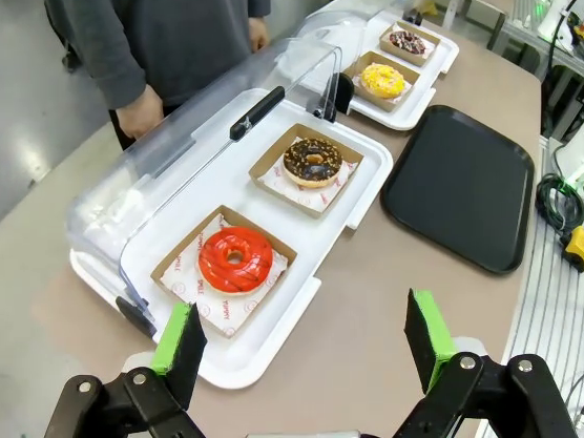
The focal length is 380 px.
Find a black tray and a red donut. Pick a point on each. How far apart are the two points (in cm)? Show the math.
Black tray: at (458, 186), depth ≈ 62.5 cm
Red donut: at (236, 256), depth ≈ 49.3 cm
Difference across the image ≈ 38.3 cm
Depth difference = 62.5 - 49.3 = 13.2 cm
Distance = sqrt(difference across the image^2 + depth difference^2) = sqrt(38.3^2 + 13.2^2) = 40.5 cm
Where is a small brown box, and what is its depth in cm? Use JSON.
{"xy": [297, 130], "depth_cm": 63.8}
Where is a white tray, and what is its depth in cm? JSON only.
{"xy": [234, 361], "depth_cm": 41.9}
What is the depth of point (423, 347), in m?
0.111
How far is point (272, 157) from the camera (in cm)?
60.0
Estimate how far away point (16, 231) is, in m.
1.437
